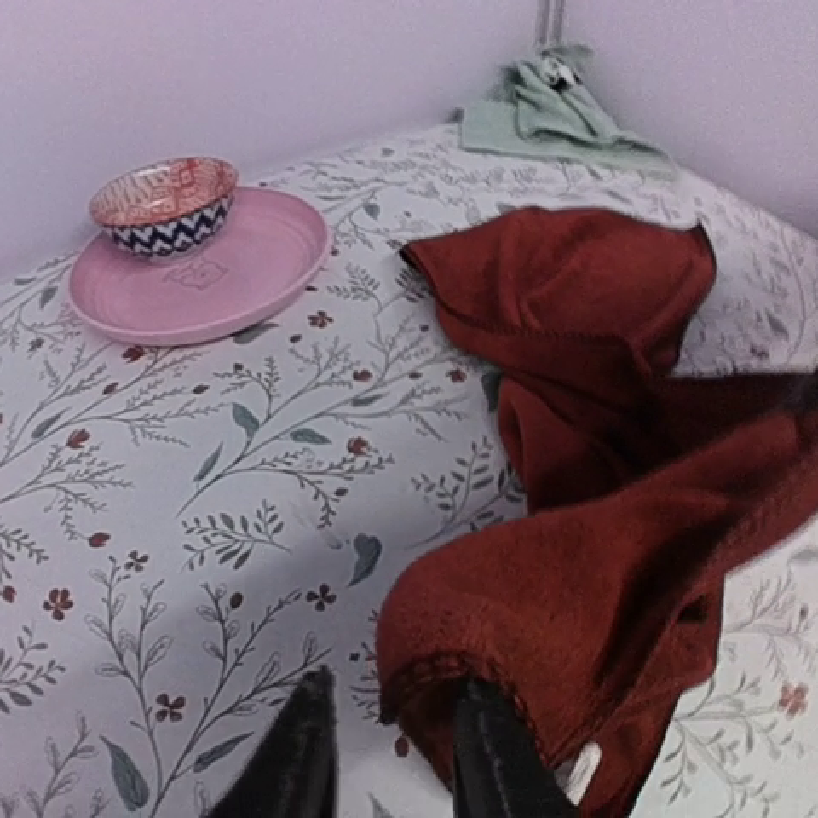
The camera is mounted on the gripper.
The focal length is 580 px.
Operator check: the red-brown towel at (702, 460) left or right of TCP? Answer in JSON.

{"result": "right"}

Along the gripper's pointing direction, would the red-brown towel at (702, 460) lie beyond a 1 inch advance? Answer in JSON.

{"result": true}

